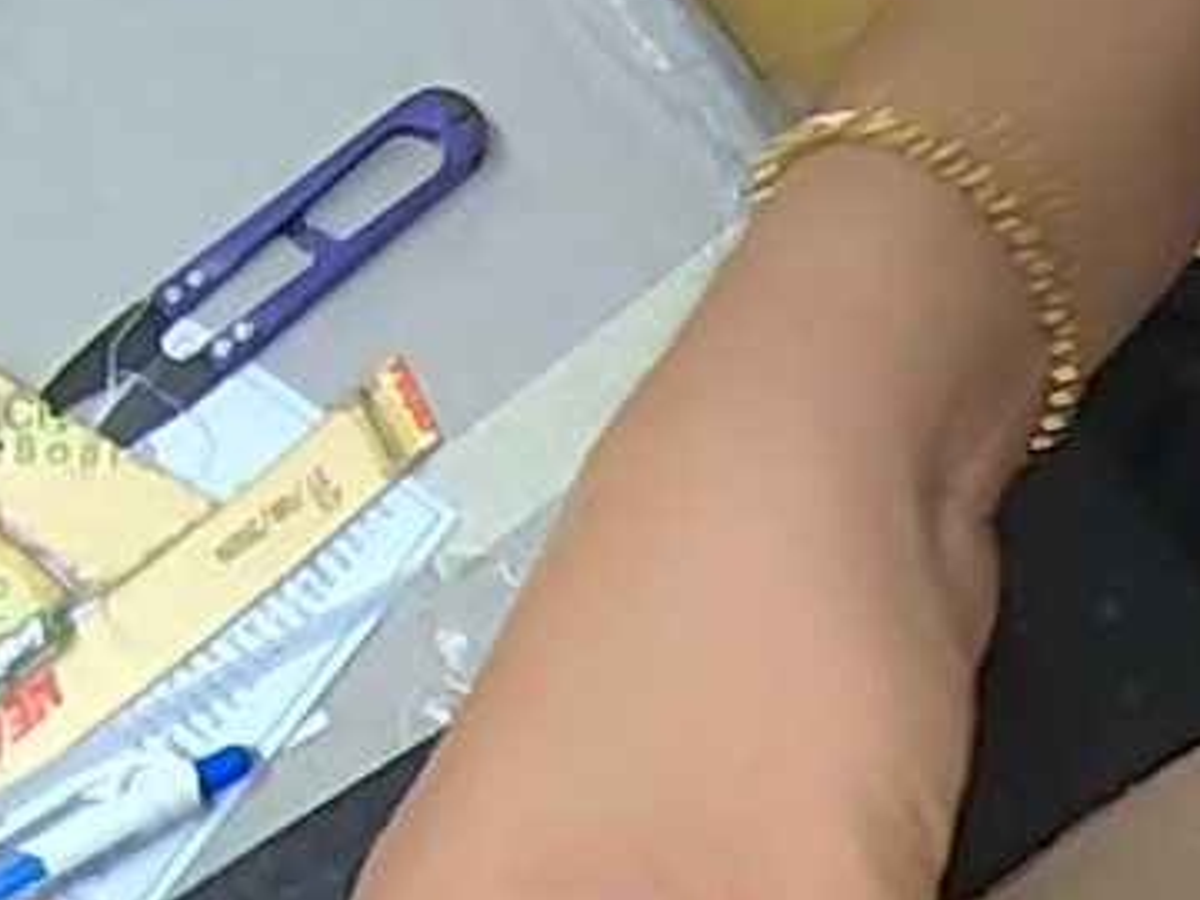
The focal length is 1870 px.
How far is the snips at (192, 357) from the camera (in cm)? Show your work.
Edges: (78, 420), (481, 110)
Actual span ≈ 9.5 cm
Apparent span = √((481 - 78)² + (420 - 110)²) = 508 px
Depth = focal length · actual span / apparent span = 1870 · 9.5 / 508 = 35.0 cm
